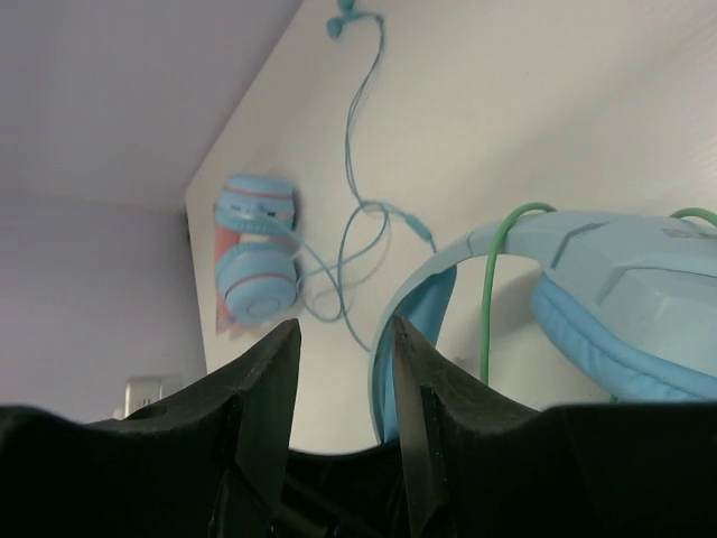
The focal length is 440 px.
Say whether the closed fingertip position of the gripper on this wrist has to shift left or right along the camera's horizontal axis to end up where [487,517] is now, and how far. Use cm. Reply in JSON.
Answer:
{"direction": "right", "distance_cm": 1.9}

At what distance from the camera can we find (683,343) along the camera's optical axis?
12.5 centimetres

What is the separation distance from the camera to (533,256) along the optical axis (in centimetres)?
16.5

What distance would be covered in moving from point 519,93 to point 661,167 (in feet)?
0.328

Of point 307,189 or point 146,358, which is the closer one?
point 307,189

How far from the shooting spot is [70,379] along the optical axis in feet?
1.914

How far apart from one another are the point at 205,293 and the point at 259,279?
10.76 inches

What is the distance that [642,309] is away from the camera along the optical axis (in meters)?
0.131

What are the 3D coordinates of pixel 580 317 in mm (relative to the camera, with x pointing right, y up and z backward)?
(74, -15, -148)

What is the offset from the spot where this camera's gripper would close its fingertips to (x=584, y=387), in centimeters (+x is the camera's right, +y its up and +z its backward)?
(12.6, -4.3, -8.8)

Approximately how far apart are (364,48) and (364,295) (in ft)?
0.731

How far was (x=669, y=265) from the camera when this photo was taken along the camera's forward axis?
13.2 centimetres

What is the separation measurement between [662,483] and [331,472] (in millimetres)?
197

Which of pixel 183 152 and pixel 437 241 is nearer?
pixel 437 241

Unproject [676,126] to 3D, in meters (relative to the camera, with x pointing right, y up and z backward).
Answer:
(0.153, 0.071, -0.212)

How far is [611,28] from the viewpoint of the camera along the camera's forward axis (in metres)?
0.238

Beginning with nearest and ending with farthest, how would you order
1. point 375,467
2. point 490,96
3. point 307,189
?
point 375,467, point 490,96, point 307,189

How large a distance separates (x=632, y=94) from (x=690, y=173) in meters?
0.052

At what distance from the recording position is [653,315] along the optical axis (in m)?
0.129

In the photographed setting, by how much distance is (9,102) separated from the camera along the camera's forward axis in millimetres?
514

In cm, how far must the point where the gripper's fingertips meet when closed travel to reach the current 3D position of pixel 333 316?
26.3

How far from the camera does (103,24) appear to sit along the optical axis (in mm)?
458

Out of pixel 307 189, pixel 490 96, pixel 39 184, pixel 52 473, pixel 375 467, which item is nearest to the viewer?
pixel 52 473

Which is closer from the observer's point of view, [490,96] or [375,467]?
[375,467]

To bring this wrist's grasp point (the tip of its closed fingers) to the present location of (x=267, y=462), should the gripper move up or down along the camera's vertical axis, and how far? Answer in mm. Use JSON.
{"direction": "down", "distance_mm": 21}

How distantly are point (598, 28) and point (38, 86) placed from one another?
0.572 m

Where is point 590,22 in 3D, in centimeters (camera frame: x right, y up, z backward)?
(13.0, 14.0, -24.6)
